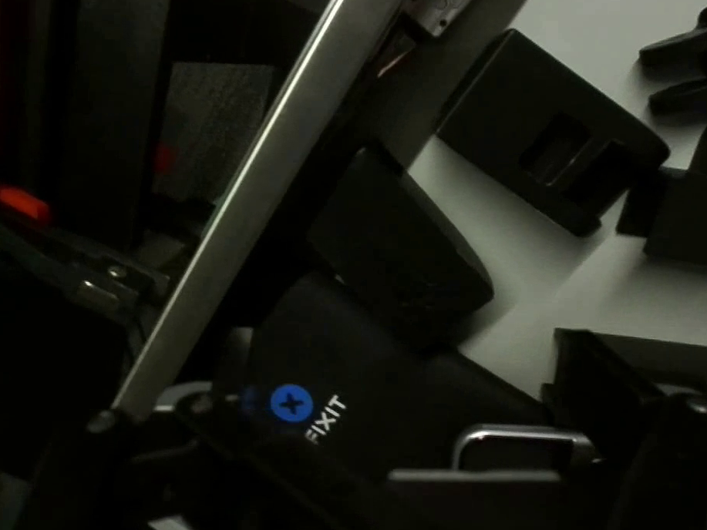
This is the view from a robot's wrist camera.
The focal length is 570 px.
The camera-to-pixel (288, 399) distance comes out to 28 cm.
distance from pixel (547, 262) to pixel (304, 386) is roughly 13 cm
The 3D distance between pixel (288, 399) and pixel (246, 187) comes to 12 cm.
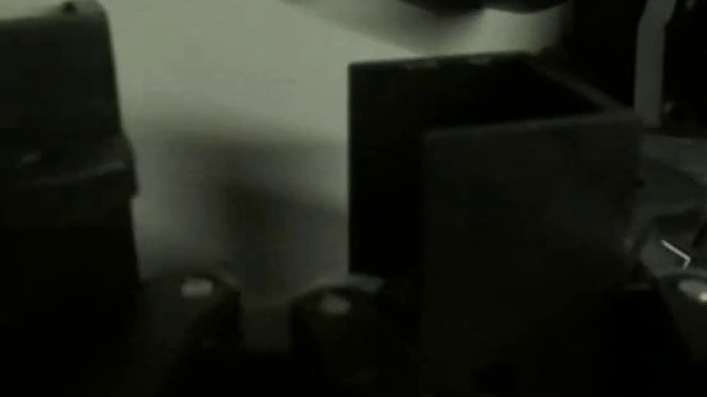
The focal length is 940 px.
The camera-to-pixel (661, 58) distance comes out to 18 cm.
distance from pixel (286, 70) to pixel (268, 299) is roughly 5 cm
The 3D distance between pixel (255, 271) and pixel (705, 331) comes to 9 cm.
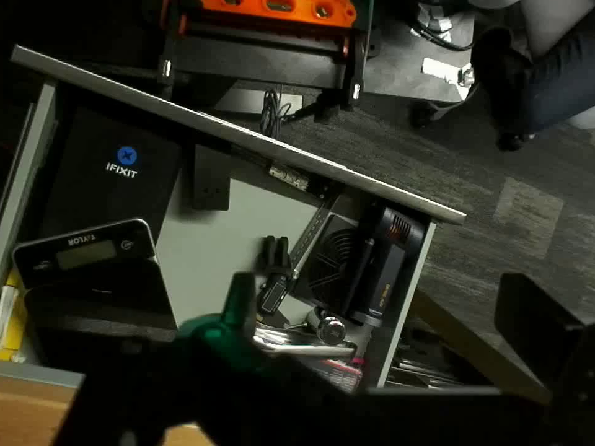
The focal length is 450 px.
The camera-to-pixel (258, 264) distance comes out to 62 cm.
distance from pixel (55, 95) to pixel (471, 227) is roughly 149 cm
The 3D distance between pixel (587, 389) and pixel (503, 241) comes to 178 cm.
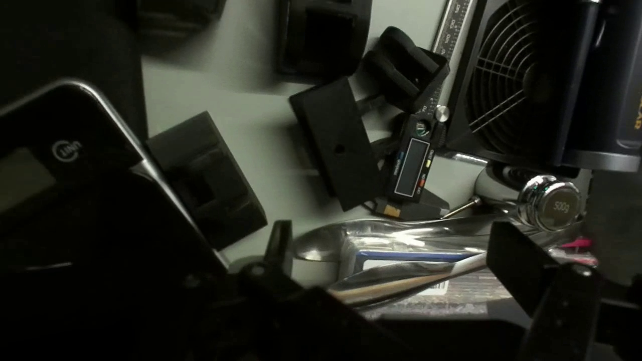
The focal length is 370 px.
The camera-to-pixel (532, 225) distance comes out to 25 cm.
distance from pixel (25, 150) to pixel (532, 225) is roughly 30 cm
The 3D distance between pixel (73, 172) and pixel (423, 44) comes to 22 cm.
